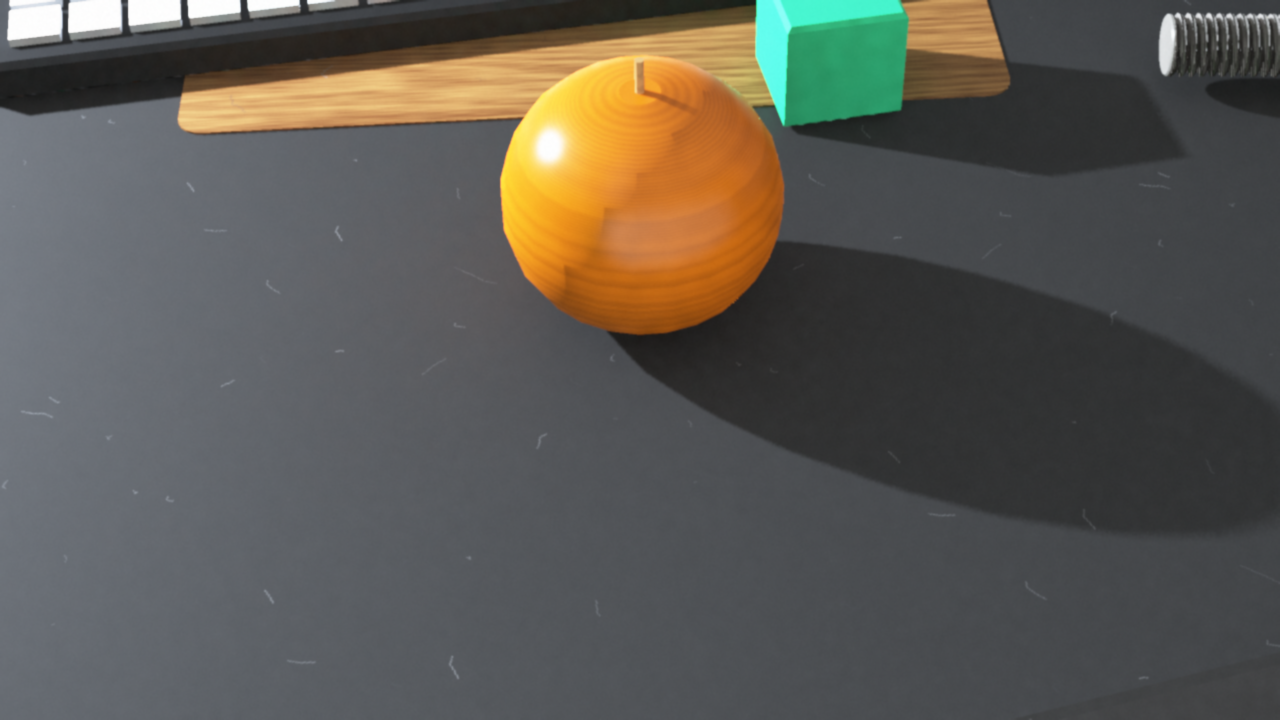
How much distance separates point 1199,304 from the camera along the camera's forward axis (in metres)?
0.580

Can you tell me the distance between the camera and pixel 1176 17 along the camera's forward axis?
0.641m

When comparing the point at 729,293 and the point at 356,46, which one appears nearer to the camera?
the point at 729,293

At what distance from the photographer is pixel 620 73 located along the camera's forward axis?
54.5 cm

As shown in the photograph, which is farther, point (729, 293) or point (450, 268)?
point (450, 268)

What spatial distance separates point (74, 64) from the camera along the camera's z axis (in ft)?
2.138

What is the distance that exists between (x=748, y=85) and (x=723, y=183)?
13.1 centimetres

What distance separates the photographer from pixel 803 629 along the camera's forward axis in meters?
0.501

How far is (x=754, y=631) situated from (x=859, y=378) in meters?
0.092

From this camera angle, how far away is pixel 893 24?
2.026ft

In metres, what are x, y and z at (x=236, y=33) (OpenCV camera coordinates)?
(-0.129, -0.104, 0.657)

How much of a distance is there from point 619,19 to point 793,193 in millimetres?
102

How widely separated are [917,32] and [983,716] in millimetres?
270

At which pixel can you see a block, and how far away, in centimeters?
[832,57], 62.2 centimeters

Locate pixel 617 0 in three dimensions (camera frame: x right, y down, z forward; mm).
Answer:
(-7, -118, 673)

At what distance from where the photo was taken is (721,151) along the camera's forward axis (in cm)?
53.2

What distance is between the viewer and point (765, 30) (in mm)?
643

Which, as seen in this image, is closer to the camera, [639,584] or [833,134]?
[639,584]
